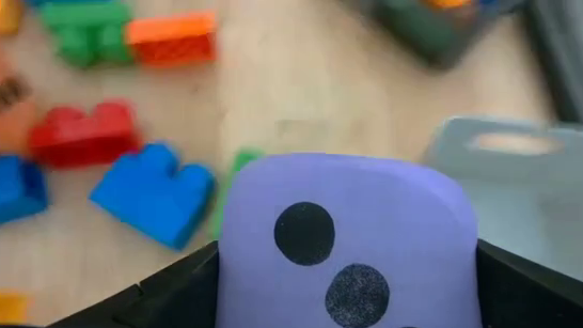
**Question:** Moving a pointer rightward across the image, is the blue block @ (x=155, y=197) reached after the orange die @ (x=1, y=111)?
**Answer:** Yes.

**Question:** If a sonar at the camera pinged, whose echo would come back first, the orange brick @ (x=172, y=42) or the purple dotted die @ (x=349, y=305)?
**Answer:** The purple dotted die.

**Question:** If you crop this photo a little at a time from the bottom edge, which of the blue block @ (x=155, y=197) or the orange brick @ (x=172, y=42) gets cut off first?
**Answer:** The blue block.

**Question:** From the camera, which is not to the left of the other, the purple dotted die @ (x=349, y=305) or the orange brick @ (x=172, y=42)?
**Answer:** The purple dotted die.

**Question:** In this photo, which way should my eyes move to go from the orange die @ (x=1, y=111) to the purple dotted die @ (x=349, y=305), left or right?
**Answer:** Right.

